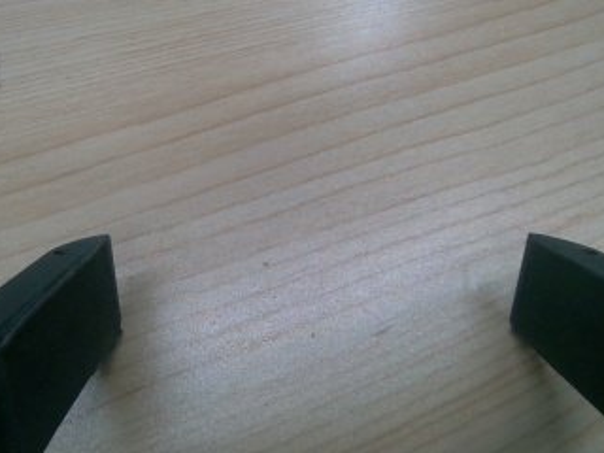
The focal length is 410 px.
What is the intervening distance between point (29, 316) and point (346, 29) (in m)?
0.131

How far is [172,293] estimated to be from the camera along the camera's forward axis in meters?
0.100

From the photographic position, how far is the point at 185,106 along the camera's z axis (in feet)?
0.411

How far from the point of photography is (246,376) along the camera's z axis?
9.3cm

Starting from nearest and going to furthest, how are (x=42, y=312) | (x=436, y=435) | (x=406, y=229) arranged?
(x=42, y=312)
(x=436, y=435)
(x=406, y=229)

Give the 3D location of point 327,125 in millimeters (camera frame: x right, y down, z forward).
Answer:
(7, -31, 125)

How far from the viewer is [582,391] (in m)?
0.077

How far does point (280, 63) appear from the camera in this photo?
5.32 inches

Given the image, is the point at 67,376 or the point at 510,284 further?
the point at 510,284

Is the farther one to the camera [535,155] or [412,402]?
[535,155]

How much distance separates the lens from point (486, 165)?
122 mm

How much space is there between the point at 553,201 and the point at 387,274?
0.173 ft

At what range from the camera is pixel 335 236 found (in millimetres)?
109

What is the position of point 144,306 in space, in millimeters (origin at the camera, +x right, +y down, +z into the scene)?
(-39, 20, 98)

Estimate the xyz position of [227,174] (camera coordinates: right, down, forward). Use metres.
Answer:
(-0.021, -0.015, 0.115)

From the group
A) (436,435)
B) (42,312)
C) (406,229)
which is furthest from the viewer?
(406,229)

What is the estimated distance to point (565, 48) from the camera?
0.144 m

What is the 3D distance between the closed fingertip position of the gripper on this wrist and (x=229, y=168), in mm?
32

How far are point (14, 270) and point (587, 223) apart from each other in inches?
5.98

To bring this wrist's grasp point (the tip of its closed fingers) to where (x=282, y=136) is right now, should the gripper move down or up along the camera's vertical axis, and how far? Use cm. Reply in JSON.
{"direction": "up", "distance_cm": 3.4}

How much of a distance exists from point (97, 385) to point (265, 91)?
0.095 metres

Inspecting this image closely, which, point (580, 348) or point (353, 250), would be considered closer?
point (580, 348)

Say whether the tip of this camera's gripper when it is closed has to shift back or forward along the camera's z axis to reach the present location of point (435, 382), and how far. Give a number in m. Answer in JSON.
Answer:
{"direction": "back", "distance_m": 0.019}

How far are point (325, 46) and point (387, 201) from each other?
0.062 meters

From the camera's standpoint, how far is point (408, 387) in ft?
0.309

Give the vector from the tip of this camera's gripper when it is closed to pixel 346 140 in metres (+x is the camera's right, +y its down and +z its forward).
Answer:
(0.012, -0.033, 0.009)
